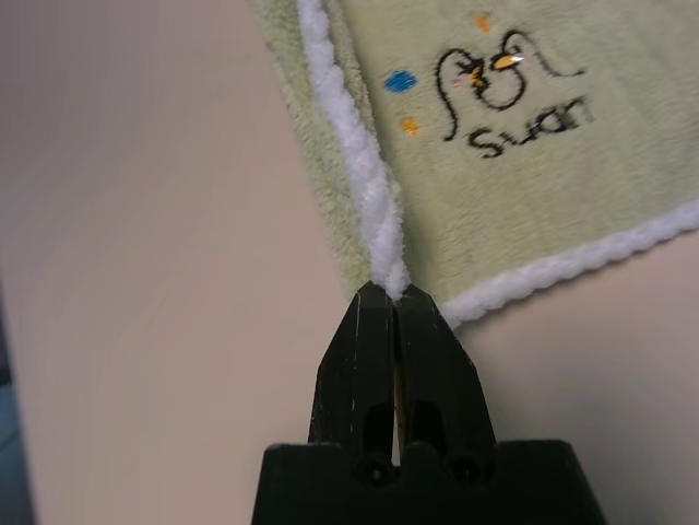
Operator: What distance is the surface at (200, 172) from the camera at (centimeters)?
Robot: 16.1 cm
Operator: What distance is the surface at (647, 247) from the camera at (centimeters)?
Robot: 13.9 cm
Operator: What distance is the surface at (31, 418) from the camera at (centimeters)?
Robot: 14.1 cm
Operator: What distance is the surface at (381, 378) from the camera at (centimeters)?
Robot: 8.4 cm
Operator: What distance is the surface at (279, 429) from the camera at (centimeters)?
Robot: 14.2 cm
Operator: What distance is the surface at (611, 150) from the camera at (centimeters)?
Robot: 14.4 cm
